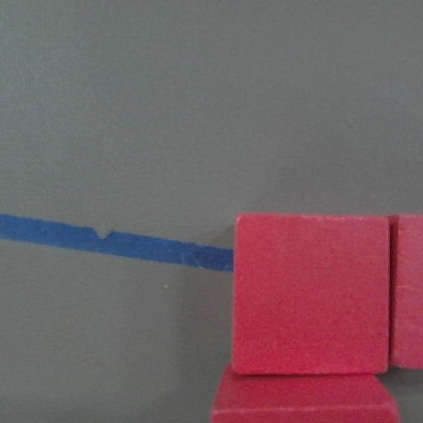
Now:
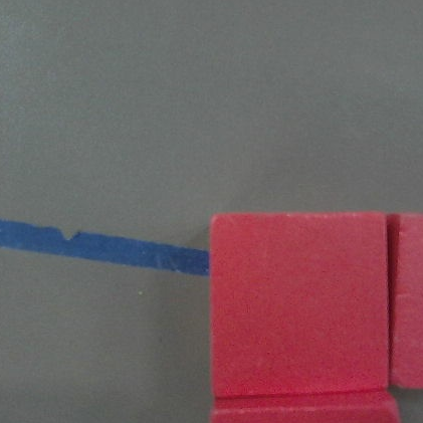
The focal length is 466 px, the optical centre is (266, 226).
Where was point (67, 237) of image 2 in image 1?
[101, 236]
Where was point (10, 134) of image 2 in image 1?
[51, 144]
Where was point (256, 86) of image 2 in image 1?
[271, 101]
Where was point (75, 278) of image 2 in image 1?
[108, 273]
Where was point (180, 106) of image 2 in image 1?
[202, 118]
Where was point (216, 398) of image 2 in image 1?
[237, 375]
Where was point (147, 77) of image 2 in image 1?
[173, 93]
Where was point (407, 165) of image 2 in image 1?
[407, 171]
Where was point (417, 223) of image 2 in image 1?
[414, 222]
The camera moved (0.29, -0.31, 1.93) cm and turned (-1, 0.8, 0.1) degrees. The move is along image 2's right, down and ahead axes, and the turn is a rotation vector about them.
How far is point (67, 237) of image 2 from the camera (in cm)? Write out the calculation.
In image 1: (101, 236)
Lens distortion: small
With the camera's turn undone = (101, 236) rotated by (1, -0.8, -0.1) degrees = (94, 228)
Parallax in x = 94 - 67 = 27 px
Pixels from centre = 94 - 266 = -172 px
Depth = (focal length × move right - pixels from centre × move ahead) / parallax = (466 × 0.29 - (-172) × 1.93) / 27 = (135.14 - (-331.96)) / 27 = 467.1 / 27 = 17.3 cm
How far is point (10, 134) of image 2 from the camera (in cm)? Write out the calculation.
In image 1: (51, 144)
Lens distortion: small
With the camera's turn undone = (51, 144) rotated by (1, -0.8, -0.1) degrees = (42, 135)
Parallax in x = 42 - 10 = 32 px
Pixels from centre = 42 - 266 = -224 px
Depth = (focal length × move right - pixels from centre × move ahead) / parallax = (466 × 0.29 - (-224) × 1.93) / 32 = (135.14 - (-432.32)) / 32 = 567.46 / 32 = 17.7 cm
